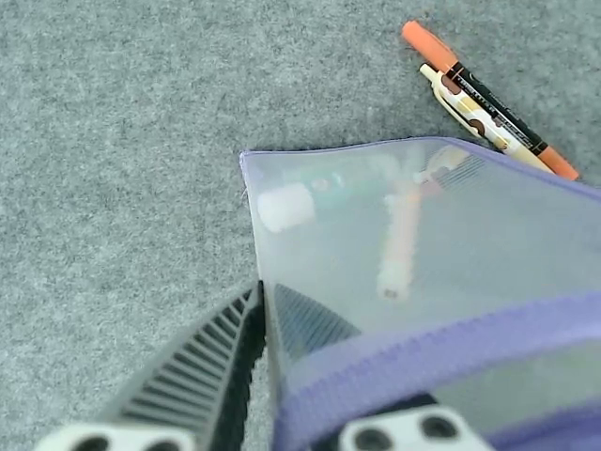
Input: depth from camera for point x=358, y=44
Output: 27.3 centimeters
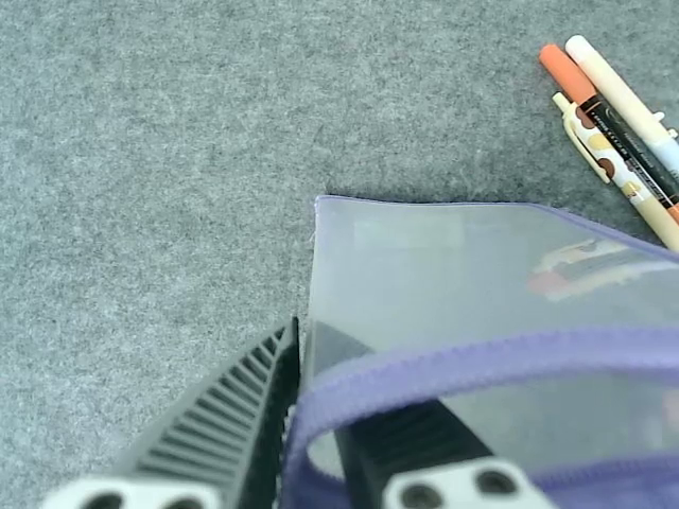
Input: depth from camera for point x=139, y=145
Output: 30.1 centimeters
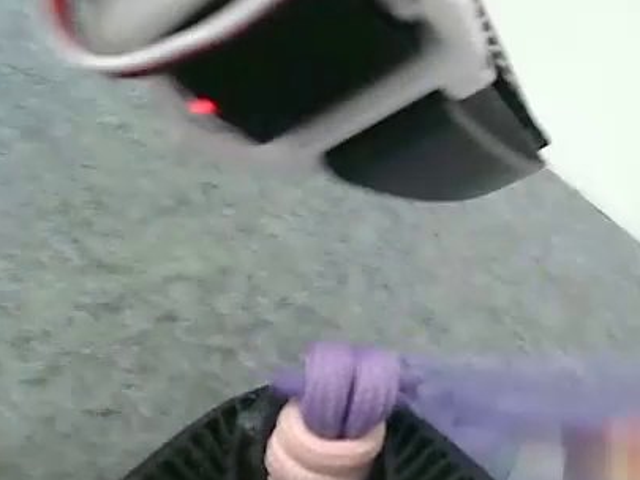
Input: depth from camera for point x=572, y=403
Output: 36.4 centimeters
